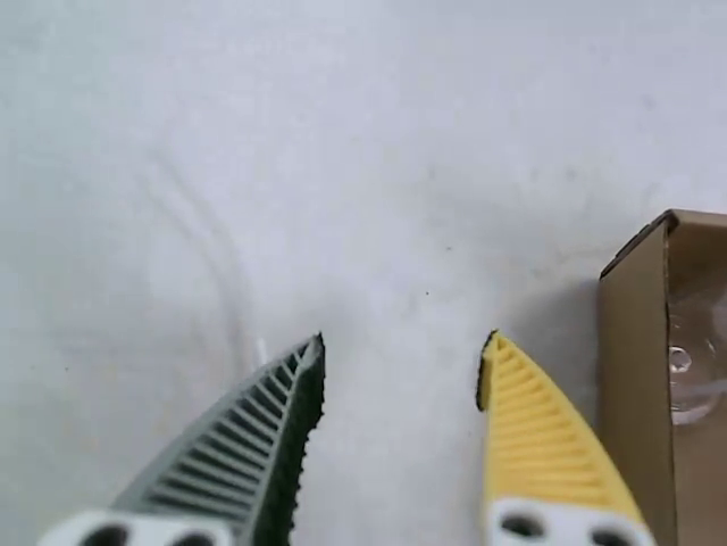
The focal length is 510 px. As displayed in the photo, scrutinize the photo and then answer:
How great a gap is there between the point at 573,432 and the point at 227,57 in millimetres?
223

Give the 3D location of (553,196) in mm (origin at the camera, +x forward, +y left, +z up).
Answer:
(211, -78, 32)

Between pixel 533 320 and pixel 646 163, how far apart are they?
9.0 centimetres

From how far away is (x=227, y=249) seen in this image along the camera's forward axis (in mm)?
201

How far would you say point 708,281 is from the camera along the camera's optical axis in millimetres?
170

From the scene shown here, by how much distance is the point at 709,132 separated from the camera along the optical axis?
22.6 cm

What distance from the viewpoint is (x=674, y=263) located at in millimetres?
161

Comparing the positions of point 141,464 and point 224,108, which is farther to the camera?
point 224,108

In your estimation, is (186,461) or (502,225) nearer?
(186,461)

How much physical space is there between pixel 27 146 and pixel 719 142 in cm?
30.2

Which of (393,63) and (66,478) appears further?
(393,63)

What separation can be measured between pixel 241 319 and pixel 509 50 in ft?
0.58

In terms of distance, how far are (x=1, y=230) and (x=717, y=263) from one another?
26.1 centimetres

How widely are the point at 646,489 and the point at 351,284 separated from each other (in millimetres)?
113

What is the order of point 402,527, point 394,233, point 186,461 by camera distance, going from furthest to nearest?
point 394,233, point 402,527, point 186,461

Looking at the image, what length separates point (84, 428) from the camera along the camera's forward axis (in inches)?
6.89

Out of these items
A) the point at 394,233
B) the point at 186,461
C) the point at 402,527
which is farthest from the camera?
the point at 394,233

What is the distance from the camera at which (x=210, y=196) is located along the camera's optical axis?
211 millimetres

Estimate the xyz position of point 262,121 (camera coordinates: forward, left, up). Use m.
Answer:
(0.227, 0.045, 0.067)

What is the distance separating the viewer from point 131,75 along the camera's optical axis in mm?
240

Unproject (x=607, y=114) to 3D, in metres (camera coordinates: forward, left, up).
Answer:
(0.228, -0.108, 0.071)

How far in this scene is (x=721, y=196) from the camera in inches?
8.33

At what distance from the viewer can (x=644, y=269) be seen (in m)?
0.15
